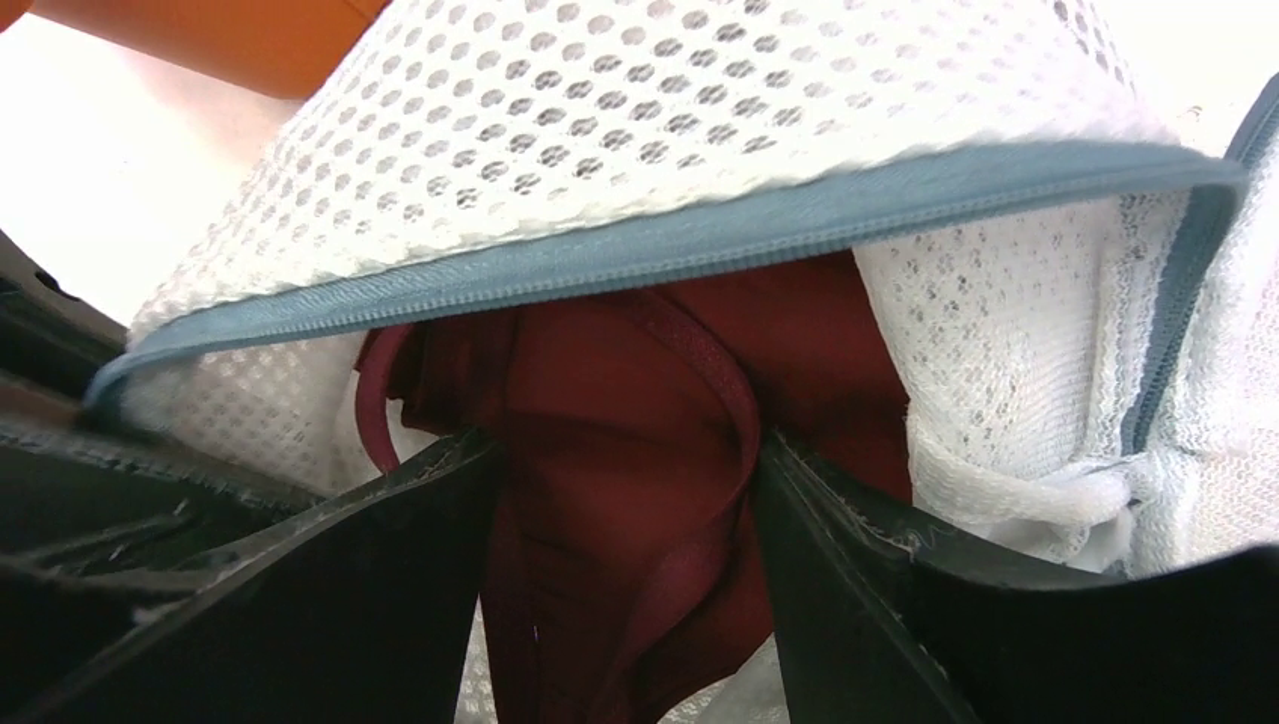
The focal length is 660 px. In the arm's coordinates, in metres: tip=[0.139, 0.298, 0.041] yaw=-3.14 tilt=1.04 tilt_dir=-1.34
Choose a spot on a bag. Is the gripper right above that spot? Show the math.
Bag: at (543, 225)
Spot straight below the gripper: (621, 441)
Offset right in the image ≈ 0.018 m, after correcting for the viewing angle (in raw pixels, the point is left of the landing spot)
Offset up in the image ≈ 0.026 m
Image right, in the arm's axes = (cos(yaw), sin(yaw)) = (cos(-3.14), sin(-3.14)) = (-1.000, -0.002)
Image up, in the arm's axes = (-sin(yaw), cos(yaw)) = (0.002, -1.000)
Move = offset right · image right + offset up · image up = 0.018 · (-1.000, -0.002) + 0.026 · (0.002, -1.000) = (-0.018, -0.026) m
Target = tip + move = (0.139, 0.298) + (-0.018, -0.026) = (0.121, 0.272) m
Length of the move = √((-0.018)² + (-0.026)²) = 0.032 m
Lined up (within 0.02 m)? 0.032 ≥ 0.02, so no
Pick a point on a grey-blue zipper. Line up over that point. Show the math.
Grey-blue zipper: at (917, 195)
Spot straight below the gripper: (621, 441)
Offset right in the image ≈ 0.061 m
Offset up in the image ≈ 0.026 m
Image right, in the arm's axes = (cos(yaw), sin(yaw)) = (cos(-3.14), sin(-3.14)) = (-1.000, -0.002)
Image up, in the arm's axes = (-sin(yaw), cos(yaw)) = (0.002, -1.000)
Move = offset right · image right + offset up · image up = 0.061 · (-1.000, -0.002) + 0.026 · (0.002, -1.000) = (-0.061, -0.026) m
Target = tip + move = (0.139, 0.298) + (-0.061, -0.026) = (0.078, 0.272) m
Length of the move = √((-0.061)² + (-0.026)²) = 0.066 m
Already lined up (within 0.02 m)? 0.066 ≥ 0.02, so no
